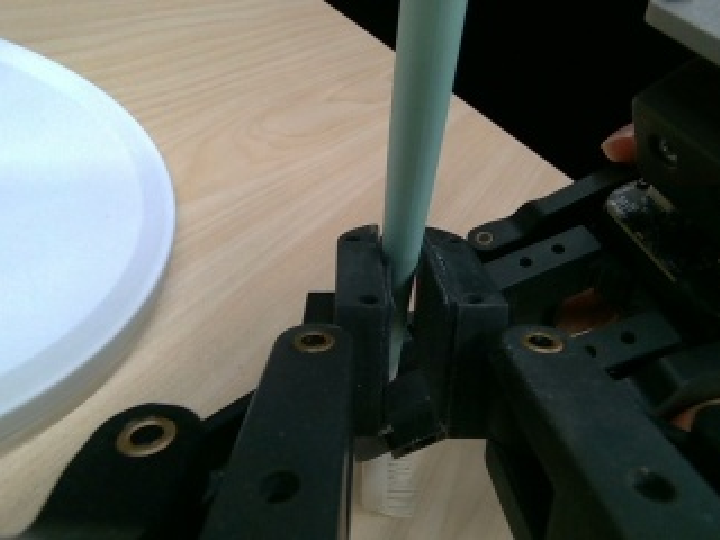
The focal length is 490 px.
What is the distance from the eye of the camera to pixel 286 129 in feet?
0.99

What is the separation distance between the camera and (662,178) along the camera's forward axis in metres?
0.12

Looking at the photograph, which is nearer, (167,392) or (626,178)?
(626,178)

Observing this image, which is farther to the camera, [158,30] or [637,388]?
[158,30]

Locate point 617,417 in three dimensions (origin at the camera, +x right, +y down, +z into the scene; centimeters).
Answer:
(3.1, 1.8, 5.7)

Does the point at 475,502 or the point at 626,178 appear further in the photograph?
the point at 475,502

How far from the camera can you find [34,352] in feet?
0.50

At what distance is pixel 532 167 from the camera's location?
40.8cm

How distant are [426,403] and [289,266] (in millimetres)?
129

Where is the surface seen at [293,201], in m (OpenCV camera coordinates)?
(-0.035, -0.037, 0.262)

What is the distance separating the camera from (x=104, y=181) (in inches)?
8.10

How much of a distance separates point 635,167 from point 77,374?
18.4 cm

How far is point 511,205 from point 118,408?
28.4 cm

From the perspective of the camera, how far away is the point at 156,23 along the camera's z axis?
31.8 cm

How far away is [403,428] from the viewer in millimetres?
123

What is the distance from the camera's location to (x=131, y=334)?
17.6 cm

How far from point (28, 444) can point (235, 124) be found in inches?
7.71
